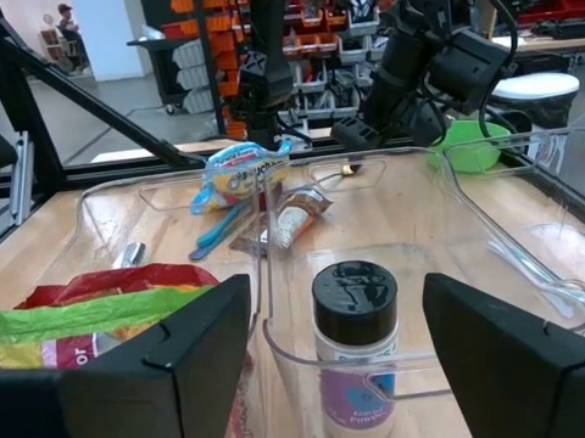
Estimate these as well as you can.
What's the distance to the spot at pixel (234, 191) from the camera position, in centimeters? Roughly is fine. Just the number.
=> 51
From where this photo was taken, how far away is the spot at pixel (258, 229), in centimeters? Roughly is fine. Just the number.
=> 49
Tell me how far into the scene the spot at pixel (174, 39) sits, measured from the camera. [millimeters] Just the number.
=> 3175
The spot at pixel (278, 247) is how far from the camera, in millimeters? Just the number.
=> 442
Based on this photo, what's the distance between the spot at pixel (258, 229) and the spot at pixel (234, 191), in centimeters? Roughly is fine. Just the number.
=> 6
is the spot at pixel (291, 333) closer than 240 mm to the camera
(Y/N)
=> N.
